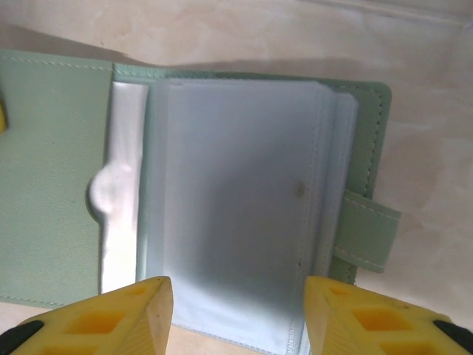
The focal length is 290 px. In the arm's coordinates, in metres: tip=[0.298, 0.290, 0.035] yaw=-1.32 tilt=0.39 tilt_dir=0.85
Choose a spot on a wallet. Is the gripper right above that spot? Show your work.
Wallet: at (104, 140)
Where the gripper would land: (246, 272)
Offset right in the picture ~ -0.061 m
Offset up in the picture ~ 0.048 m
Picture right, in the arm's axes = (cos(yaw), sin(yaw)) = (cos(-1.32), sin(-1.32)) = (0.248, -0.969)
Picture up, in the arm's axes = (-sin(yaw), cos(yaw)) = (0.969, 0.248)
Move = offset right * picture right + offset up * picture up = -0.061 * (0.248, -0.969) + 0.048 * (0.969, 0.248) = (0.031, 0.071) m
Target = tip + move = (0.298, 0.290) + (0.031, 0.071) = (0.329, 0.361) m
Length of the move = sqrt(0.031**2 + 0.071**2) = 0.077 m
Lined up (within 0.02 m)? 0.077 >= 0.02, so no
